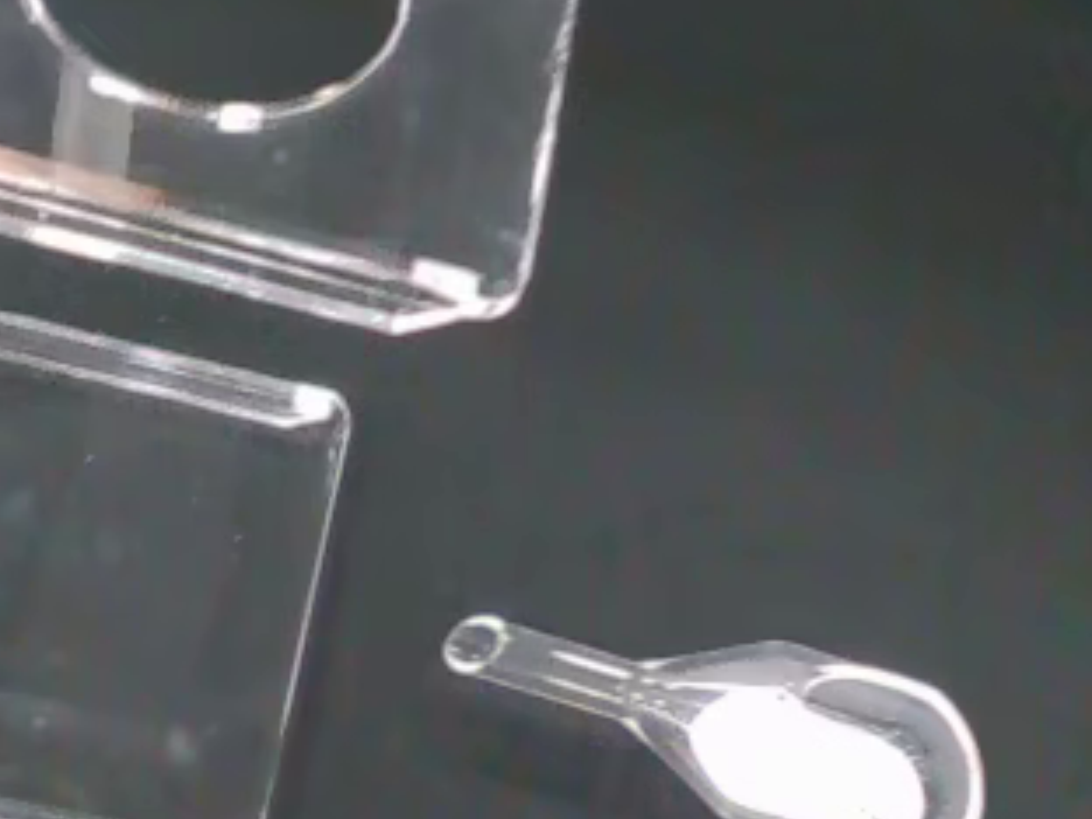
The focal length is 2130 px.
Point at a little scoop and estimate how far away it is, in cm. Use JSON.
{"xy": [775, 736], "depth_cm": 41.0}
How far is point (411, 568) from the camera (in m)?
0.415
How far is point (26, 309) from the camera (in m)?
0.420
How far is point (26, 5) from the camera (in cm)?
23.7
